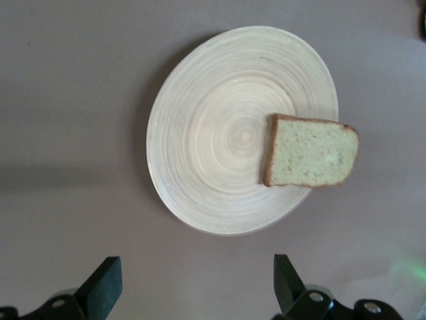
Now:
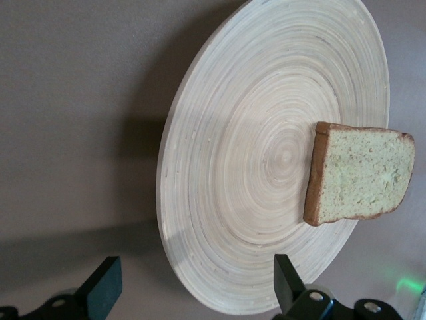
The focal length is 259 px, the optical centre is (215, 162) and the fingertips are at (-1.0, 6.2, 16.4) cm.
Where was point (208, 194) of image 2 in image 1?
[182, 153]
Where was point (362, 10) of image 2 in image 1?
[295, 39]
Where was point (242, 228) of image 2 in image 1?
[209, 178]
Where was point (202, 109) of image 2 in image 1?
[173, 104]
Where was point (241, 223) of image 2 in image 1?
[208, 175]
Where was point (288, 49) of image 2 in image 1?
[238, 66]
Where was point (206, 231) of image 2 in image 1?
[180, 174]
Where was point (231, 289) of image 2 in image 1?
[196, 213]
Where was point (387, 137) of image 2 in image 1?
[330, 127]
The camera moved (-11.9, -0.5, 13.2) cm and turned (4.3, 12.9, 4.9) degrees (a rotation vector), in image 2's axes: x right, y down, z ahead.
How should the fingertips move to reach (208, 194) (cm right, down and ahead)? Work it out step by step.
In image 1: (182, 153)
Lens distortion: small
Without the rotation = (182, 153) rotated by (-4.3, -12.9, -4.9) degrees = (120, 178)
Shift in x = 120 - 208 = -88 px
Pixels from centre = 120 - 215 = -95 px
Depth = (focal length * move right - pixels from centre * move ahead) / shift = (259 * (-11.9) - (-95) * 13.2) / (-88) = (-3082.1 - (-1254)) / (-88) = -1828.1 / (-88) = 20.8 cm
Right of the camera = (x - centre x) * depth / focal length = (208 - 215) * 20.8 / 259 = -0.6 cm
Down from the camera = (y - centre y) * depth / focal length = (194 - 162) * 20.8 / 259 = 2.6 cm
Offset = (right, down, depth) - fingertips = (-0.6, 2.6, 20.8) - (-1.0, 6.2, 16.4) = (0.4, -3.6, 4.4) cm
If I closed now, would that point be between the fingertips? no
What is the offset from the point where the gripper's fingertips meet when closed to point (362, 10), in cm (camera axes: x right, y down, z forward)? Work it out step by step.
In image 1: (295, 39)
Lens distortion: small
Without the rotation = (295, 39) rotated by (-4.3, -12.9, -4.9) degrees = (224, 63)
Shift in x = 224 - 362 = -138 px
Pixels from centre = 224 - 215 = 9 px
Depth = (focal length * move right - pixels from centre * move ahead) / shift = (259 * (-11.9) - 9 * 13.2) / (-138) = (-3082.1 - 118.8) / (-138) = -3200.9 / (-138) = 23.2 cm
Right of the camera ~ 13.4 cm
Down from the camera ~ -13.8 cm
Offset = (right, down, depth) - fingertips = (13.4, -13.8, 23.2) - (-1.0, 6.2, 16.4) = (14.4, -20.0, 6.8) cm
If I closed now, would that point be between the fingertips? no
